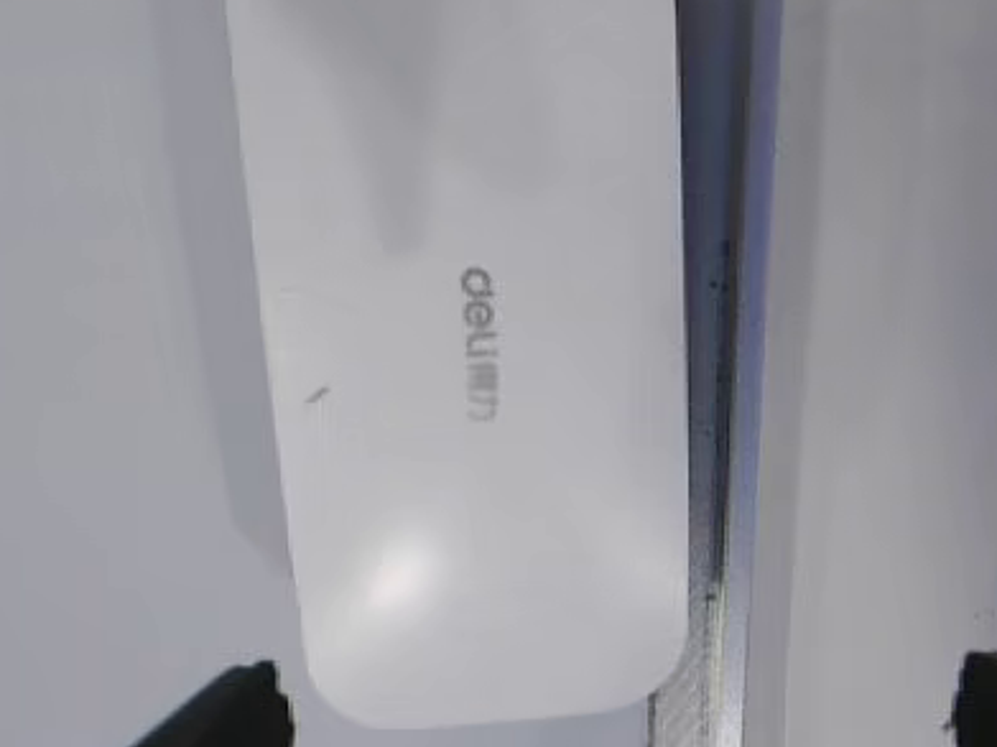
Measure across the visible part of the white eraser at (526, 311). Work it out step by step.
Real size: about 5.7 cm
Endpoints: (263, 322), (680, 306)
Size in pixels = sqrt((680 - 263)^2 + (322 - 306)^2) = 417 px
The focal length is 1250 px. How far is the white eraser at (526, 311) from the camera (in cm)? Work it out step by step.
Distance from the camera = focal length * real size / size in pixels = 1250 * 5.7 / 417 = 17.1 cm
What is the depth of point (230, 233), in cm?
20.0
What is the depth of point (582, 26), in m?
0.166
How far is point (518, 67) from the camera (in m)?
0.165
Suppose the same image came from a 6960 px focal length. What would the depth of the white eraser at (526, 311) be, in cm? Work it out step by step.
Distance from the camera = focal length * real size / size in pixels = 6960 * 5.7 / 417 = 95.1 cm
